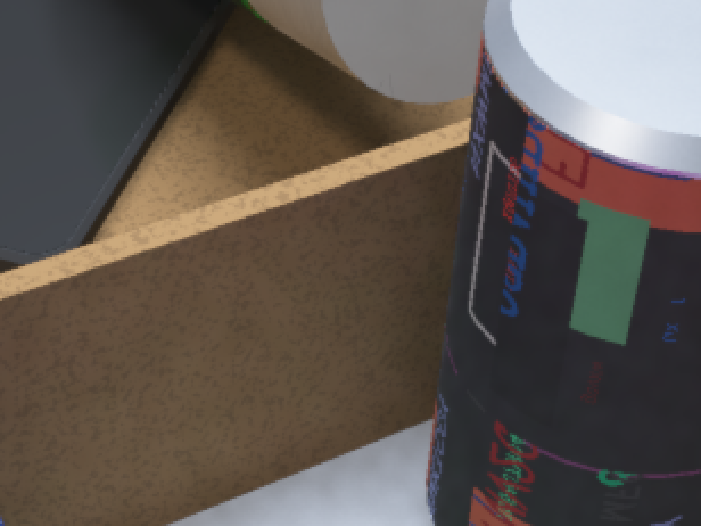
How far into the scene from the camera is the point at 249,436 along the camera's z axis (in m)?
0.405

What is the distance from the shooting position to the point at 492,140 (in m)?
0.337

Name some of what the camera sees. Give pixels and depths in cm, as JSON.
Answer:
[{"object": "can", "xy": [642, 265], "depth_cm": 32.8}, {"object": "phone", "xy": [14, 94], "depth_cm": 48.5}]

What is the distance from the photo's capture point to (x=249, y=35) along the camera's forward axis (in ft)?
1.706

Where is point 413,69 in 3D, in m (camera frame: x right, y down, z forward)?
(0.012, -0.038, 0.415)

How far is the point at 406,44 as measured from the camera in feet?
1.350

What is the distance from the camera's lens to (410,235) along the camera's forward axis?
39.2 cm

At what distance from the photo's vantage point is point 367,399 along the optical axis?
0.418 m

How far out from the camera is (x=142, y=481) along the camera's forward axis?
15.64 inches

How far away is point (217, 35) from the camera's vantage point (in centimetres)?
51.6
